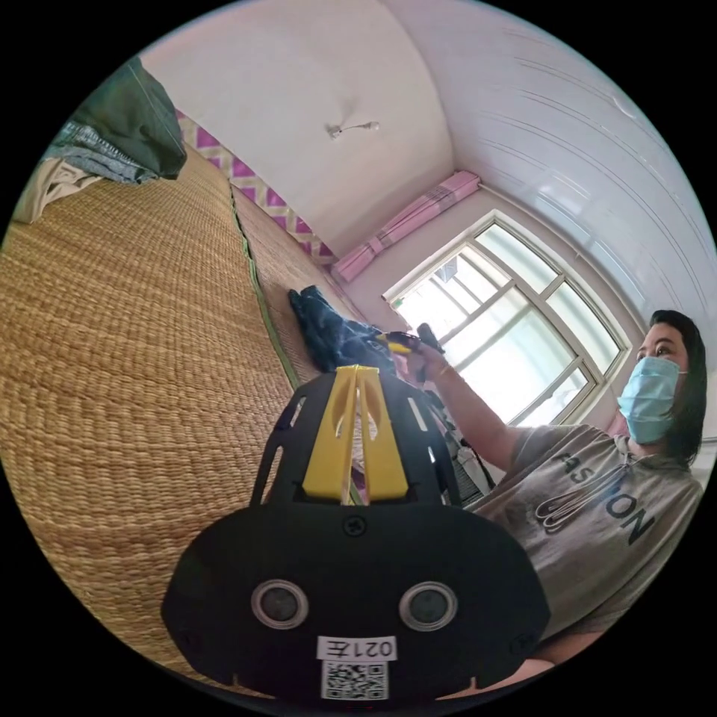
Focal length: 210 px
Is point (497, 346) or is point (447, 272) the farther one from the camera?
point (447, 272)
Taking 6.4 m as the threshold, is point (404, 260) beyond it from the camera? (yes/no)
No
Determine whether point (511, 285) is located at a distance greater than 0.9 m from the camera. (yes/no)
Yes
Looking at this photo, is point (292, 190) or point (268, 267) farther from where the picture was taken?
point (292, 190)
How far back from the lens is point (452, 230) (m)? No need to be exact. Number only.
2.4
Could you work out the distance between point (268, 267) and point (497, 346) (m)? No need to be exact. Number only.
2.6
